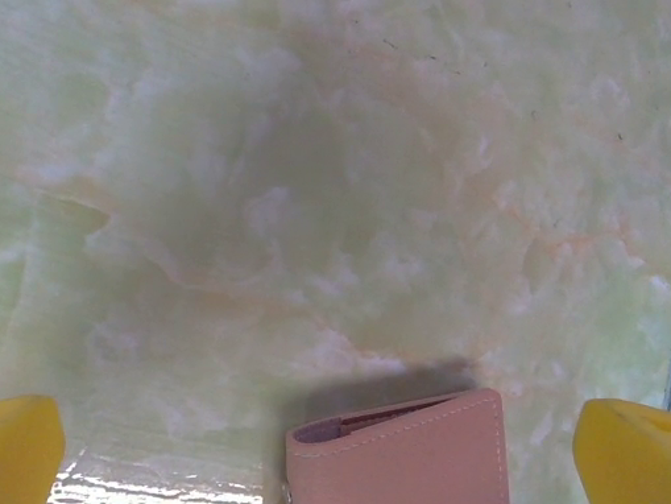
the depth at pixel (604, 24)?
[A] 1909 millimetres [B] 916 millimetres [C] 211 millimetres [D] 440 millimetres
C
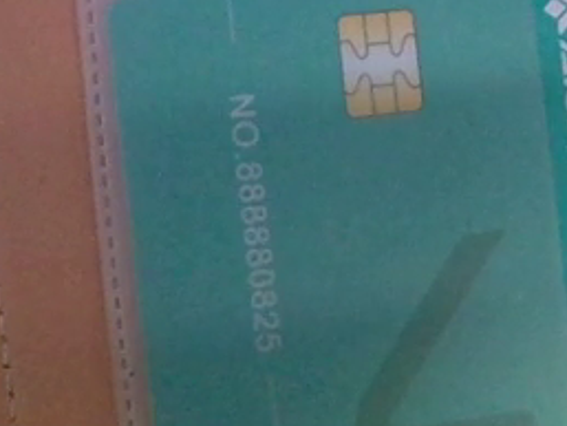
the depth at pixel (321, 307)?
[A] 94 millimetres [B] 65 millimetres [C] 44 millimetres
A
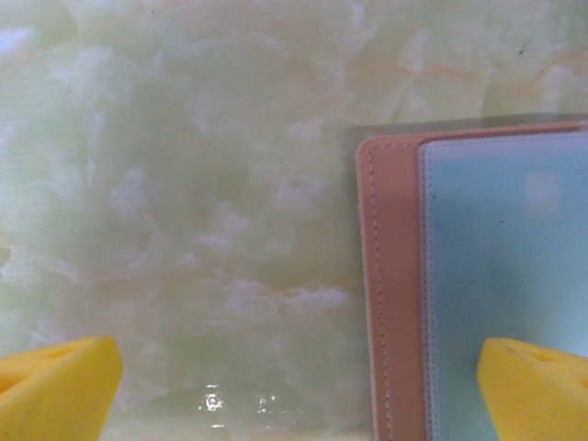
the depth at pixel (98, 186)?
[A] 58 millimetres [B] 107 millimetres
B
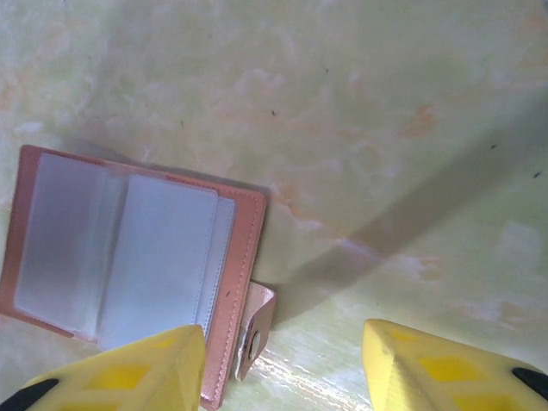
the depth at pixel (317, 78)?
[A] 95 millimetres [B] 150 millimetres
B
